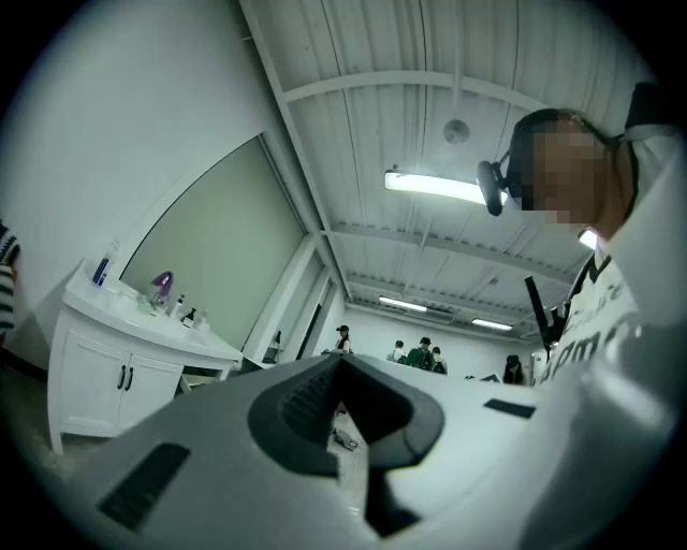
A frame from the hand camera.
Is point (435, 314) nearer the camera than point (410, 158), or is it the reverse? Answer: point (410, 158)
Need depth of point (390, 309) from the camera. (in feet) Answer: roughly 13.4 ft
Could you estimate how far point (388, 257) is from the camera, in feet? Answer: roughly 9.3 ft
